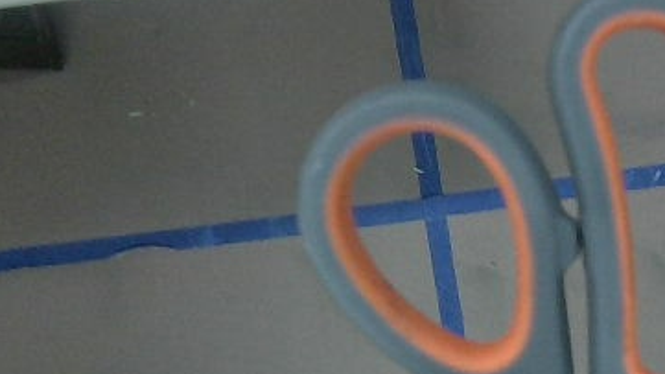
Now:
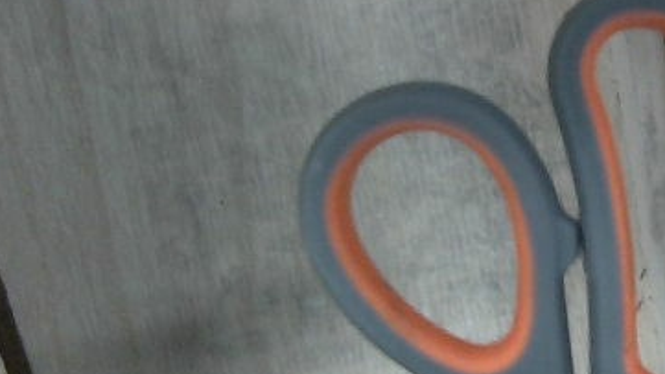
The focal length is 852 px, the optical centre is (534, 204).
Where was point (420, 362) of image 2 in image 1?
moved
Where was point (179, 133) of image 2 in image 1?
out of view
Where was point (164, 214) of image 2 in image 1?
out of view
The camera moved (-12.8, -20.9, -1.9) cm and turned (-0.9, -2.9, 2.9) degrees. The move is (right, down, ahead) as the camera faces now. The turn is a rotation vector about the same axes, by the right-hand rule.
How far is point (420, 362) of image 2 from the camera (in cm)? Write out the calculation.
In image 1: it moved, so can't triangulate
Depth ≈ 14.2 cm
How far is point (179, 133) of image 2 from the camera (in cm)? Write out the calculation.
In image 1: out of view, so can't triangulate
Depth ≈ 25.0 cm
